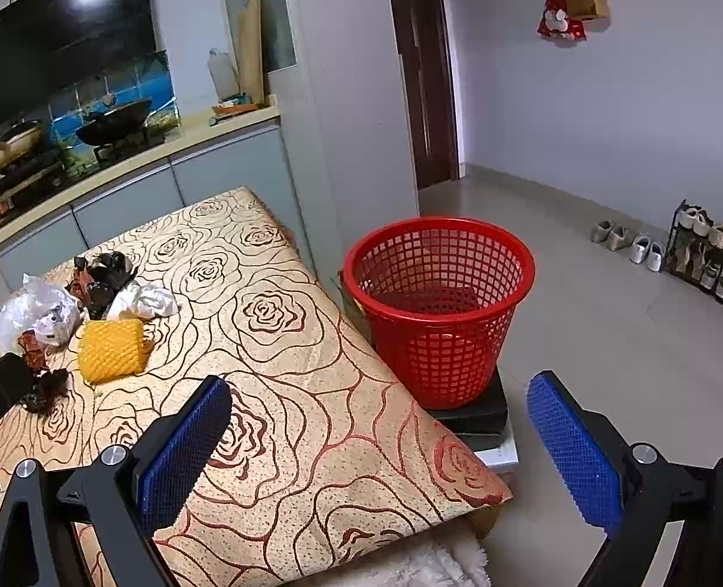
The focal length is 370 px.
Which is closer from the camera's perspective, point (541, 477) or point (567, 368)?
point (541, 477)

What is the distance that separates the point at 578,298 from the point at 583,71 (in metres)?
1.137

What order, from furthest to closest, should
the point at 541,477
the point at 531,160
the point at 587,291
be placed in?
the point at 531,160, the point at 587,291, the point at 541,477

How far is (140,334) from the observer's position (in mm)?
313

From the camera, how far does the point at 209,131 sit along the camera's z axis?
3.266 ft

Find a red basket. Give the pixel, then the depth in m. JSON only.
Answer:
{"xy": [442, 339], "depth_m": 0.334}

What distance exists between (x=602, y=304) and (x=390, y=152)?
0.955 meters

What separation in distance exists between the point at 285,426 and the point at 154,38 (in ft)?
5.145

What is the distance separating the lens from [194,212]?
25.36 inches

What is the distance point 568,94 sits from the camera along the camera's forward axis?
1.454 meters

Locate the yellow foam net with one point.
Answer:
(111, 351)

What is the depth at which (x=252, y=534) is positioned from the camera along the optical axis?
184mm

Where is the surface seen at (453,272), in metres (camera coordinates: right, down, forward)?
(0.124, -0.029, 0.487)

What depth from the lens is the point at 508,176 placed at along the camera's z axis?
2.091 metres

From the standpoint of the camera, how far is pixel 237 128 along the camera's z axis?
1.042 metres

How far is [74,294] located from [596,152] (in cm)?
206.5

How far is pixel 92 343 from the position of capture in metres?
0.295

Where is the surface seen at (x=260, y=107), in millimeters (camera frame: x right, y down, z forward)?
(-350, -624, 1097)

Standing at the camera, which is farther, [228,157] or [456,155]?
[456,155]
